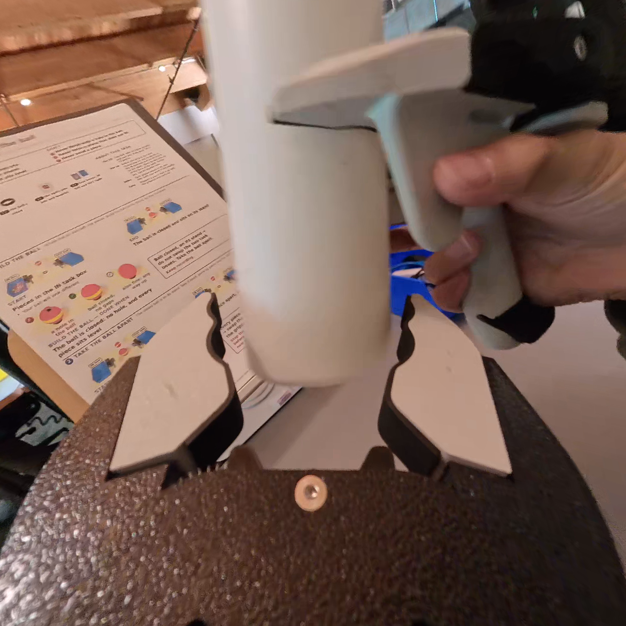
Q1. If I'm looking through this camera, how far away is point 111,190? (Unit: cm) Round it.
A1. I'd say 34 centimeters.

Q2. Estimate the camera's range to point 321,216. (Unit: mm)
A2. 88 millimeters, roughly.

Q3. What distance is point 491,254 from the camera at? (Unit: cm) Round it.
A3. Roughly 13 centimeters.

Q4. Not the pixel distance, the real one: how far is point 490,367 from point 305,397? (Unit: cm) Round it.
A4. My estimate is 36 centimeters.

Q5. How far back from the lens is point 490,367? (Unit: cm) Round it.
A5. 8 centimeters, roughly.

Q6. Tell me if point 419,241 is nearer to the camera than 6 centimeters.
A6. Nope

